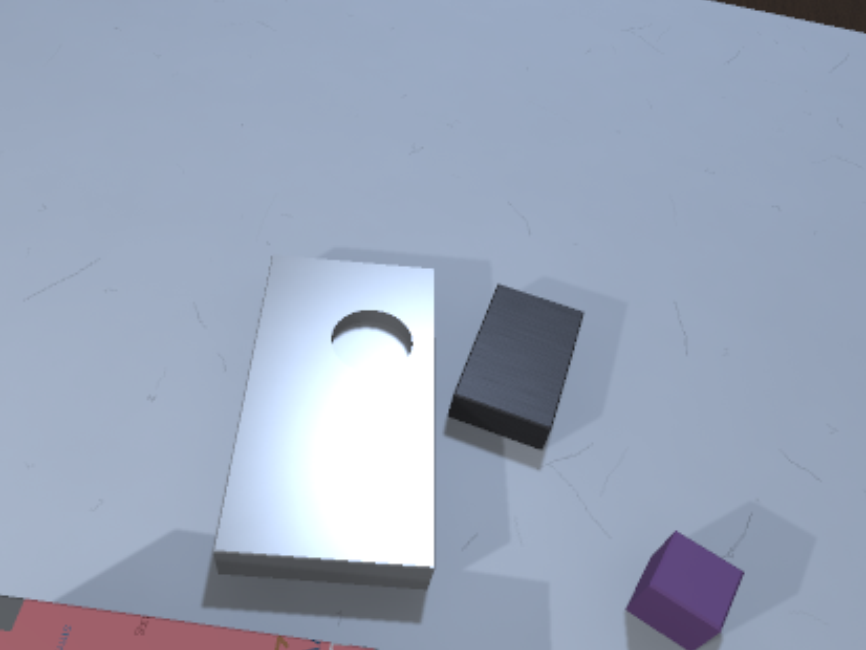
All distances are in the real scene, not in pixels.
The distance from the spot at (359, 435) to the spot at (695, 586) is 12.7 cm.
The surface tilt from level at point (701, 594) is 0 deg.
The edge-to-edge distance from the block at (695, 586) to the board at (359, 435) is 7.2 cm.
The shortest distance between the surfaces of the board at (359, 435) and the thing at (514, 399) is 0.8 cm.
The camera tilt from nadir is 42 deg.
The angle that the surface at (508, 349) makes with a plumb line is 90 deg.
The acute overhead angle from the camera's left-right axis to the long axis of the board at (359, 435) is 90 deg.
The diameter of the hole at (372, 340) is 3.5 cm.
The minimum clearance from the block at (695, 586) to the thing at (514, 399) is 5.8 cm.
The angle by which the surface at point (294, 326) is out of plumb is 90 deg.
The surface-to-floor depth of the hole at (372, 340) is 0.8 cm.
